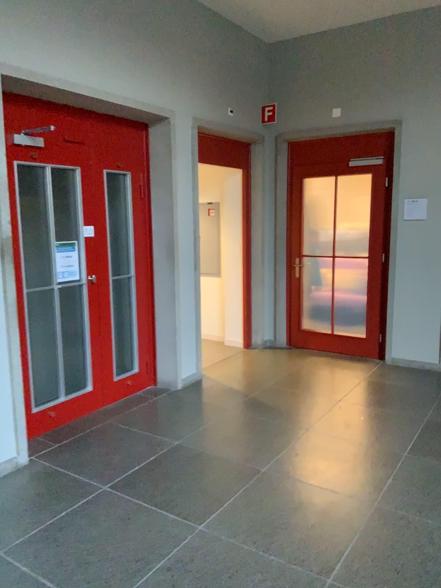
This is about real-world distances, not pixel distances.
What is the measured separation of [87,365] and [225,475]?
60.9 inches

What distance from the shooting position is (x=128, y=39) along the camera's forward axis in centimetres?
370

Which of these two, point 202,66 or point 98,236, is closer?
point 98,236

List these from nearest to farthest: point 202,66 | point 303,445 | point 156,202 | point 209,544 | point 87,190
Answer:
1. point 209,544
2. point 303,445
3. point 87,190
4. point 156,202
5. point 202,66

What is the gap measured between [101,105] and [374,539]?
10.8ft

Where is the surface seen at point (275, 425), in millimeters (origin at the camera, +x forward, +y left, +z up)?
(3691, -423, -1036)

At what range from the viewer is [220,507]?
265cm

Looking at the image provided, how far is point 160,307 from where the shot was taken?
4.44m

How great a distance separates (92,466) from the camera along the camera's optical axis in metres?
3.08

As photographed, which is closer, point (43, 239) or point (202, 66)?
point (43, 239)

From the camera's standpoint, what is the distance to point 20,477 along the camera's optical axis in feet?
9.68

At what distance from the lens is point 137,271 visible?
172 inches

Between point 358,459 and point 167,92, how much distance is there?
322 cm

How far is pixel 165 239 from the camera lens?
14.3 feet

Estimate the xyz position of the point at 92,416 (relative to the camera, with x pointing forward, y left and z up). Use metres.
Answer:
(3.90, 1.02, -1.02)

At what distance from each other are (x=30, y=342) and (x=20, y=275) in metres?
0.51

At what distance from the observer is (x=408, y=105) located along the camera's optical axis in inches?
188

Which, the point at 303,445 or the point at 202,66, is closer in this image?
the point at 303,445

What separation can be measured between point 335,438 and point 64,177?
2.72 meters

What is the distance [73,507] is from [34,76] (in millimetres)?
2554

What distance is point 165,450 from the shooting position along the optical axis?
10.8 feet

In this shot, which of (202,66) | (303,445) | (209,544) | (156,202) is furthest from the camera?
(202,66)

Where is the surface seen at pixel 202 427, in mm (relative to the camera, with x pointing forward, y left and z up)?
(3656, 130, -1043)
